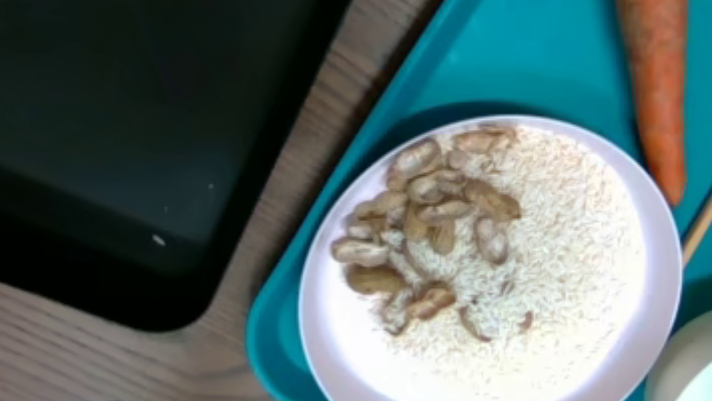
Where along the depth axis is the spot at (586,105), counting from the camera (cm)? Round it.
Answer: 30 centimetres.
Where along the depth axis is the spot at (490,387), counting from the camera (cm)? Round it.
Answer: 34 centimetres.
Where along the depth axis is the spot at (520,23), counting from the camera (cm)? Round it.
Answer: 28 centimetres.
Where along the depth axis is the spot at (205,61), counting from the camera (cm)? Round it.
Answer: 28 centimetres.
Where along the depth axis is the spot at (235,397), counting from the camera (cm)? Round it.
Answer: 34 centimetres.
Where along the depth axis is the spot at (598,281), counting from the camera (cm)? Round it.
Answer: 32 centimetres.
